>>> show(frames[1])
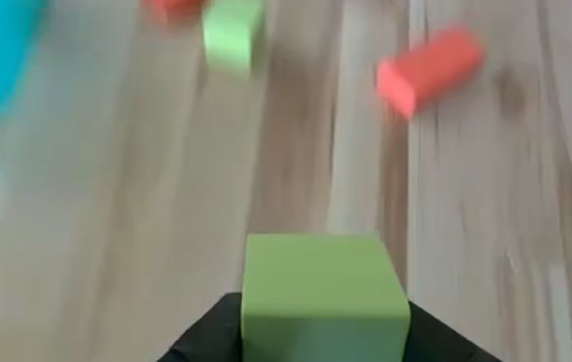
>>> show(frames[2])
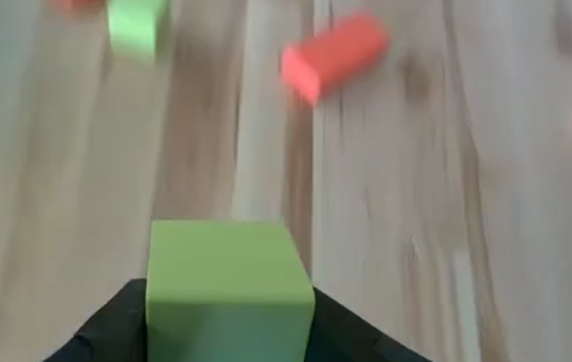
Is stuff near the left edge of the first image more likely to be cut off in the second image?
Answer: yes
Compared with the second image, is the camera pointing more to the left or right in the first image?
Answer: left
